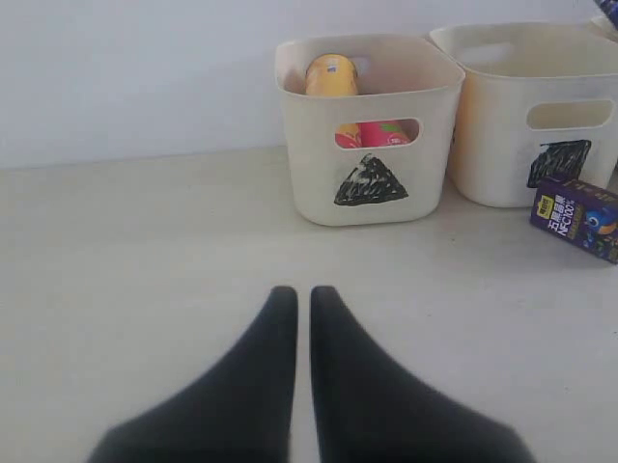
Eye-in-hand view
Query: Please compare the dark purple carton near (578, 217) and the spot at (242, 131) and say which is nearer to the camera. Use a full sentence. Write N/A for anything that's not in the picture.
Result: From the camera's viewpoint, the closer of the dark purple carton near (578, 217) and the spot at (242, 131) is the dark purple carton near (578, 217).
